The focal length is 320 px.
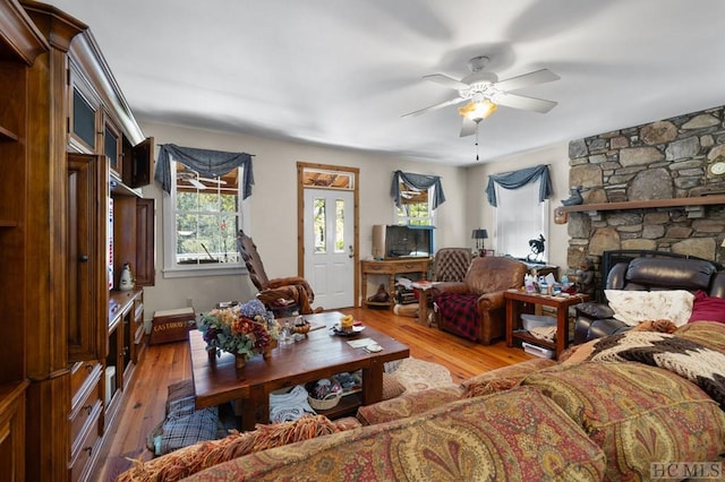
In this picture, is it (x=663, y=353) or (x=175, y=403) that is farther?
(x=175, y=403)

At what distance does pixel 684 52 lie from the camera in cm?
228

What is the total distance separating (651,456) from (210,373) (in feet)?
6.03

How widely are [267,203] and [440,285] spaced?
102 inches

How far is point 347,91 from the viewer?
2.92 m

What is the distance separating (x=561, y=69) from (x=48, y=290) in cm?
345

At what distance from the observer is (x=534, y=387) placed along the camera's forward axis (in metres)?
0.78

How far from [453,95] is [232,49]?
194cm

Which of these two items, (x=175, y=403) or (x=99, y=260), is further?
(x=175, y=403)

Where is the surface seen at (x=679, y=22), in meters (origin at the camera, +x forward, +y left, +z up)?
(1.95, -1.91, 1.32)

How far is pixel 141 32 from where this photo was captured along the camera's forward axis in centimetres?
206

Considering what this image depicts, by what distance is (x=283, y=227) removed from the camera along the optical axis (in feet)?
15.1

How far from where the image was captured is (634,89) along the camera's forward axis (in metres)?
2.89

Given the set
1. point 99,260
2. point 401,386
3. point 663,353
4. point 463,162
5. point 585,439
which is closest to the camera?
point 585,439

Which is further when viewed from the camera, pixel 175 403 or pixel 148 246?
pixel 148 246

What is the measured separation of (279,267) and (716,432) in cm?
434

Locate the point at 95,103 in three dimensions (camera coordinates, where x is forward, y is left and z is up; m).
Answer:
(1.97, 1.62, 0.84)

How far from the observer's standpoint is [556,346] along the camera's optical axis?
318 cm

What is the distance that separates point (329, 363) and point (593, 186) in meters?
4.31

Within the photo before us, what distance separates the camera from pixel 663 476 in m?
0.68

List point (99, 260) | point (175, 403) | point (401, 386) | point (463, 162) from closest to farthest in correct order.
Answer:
point (99, 260) → point (175, 403) → point (401, 386) → point (463, 162)

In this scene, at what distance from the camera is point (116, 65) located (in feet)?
8.03

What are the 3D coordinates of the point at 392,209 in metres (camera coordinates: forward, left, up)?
(5.59, -0.52, 0.54)
